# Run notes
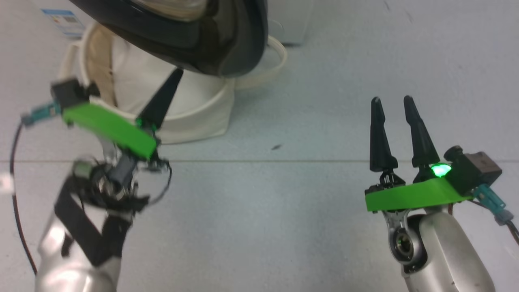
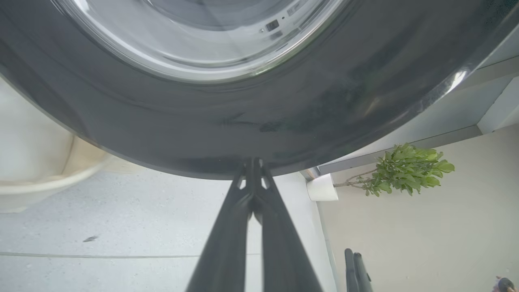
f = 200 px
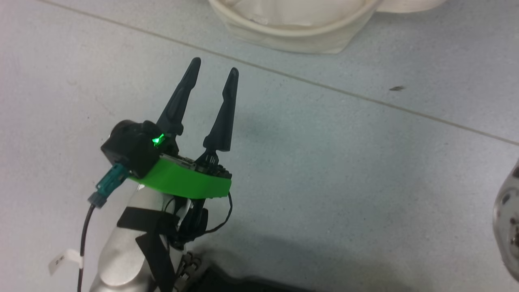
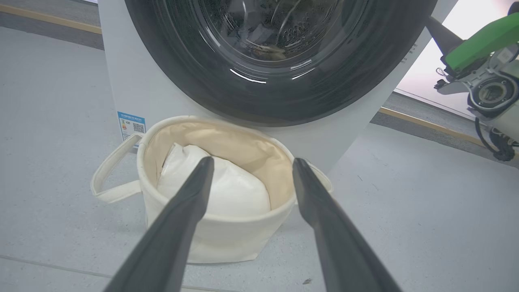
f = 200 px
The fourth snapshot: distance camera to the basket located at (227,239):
35.4 cm
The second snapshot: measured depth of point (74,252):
39.8 cm
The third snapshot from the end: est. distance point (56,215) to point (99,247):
11.7 cm
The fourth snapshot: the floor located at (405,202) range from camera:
76.2 cm
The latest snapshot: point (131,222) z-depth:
45.5 cm
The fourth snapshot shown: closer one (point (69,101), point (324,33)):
point (324,33)
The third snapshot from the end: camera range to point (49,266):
35.5 cm
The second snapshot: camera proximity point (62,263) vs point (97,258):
point (62,263)
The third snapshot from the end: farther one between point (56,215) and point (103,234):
point (103,234)
